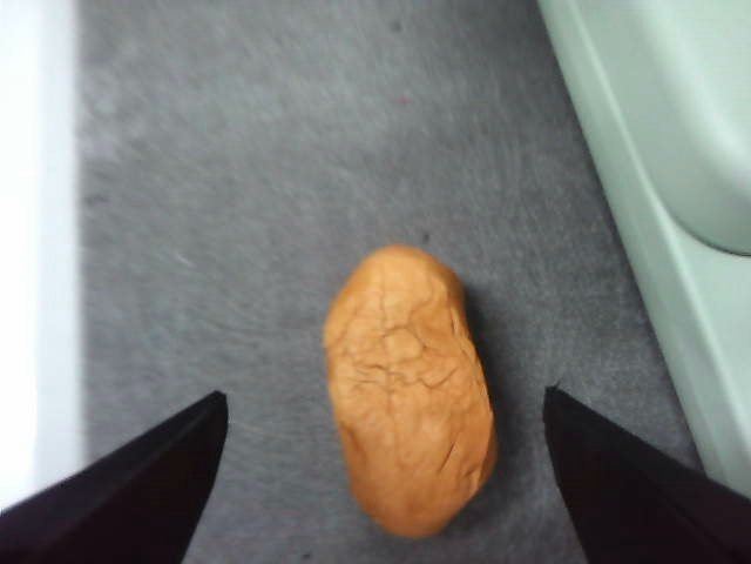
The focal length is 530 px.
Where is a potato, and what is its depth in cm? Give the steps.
Location: (407, 390)
Endpoints: (376, 252), (439, 530)
Span in the image = √((439 − 376)² + (530 − 252)²) = 285 px
Real span ≈ 8.5 cm
Distance from the camera = focal length × real span / span in the image = 530 × 8.5 / 285 = 15.8 cm
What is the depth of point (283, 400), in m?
0.20
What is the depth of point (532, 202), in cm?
22.2
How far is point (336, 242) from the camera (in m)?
0.22
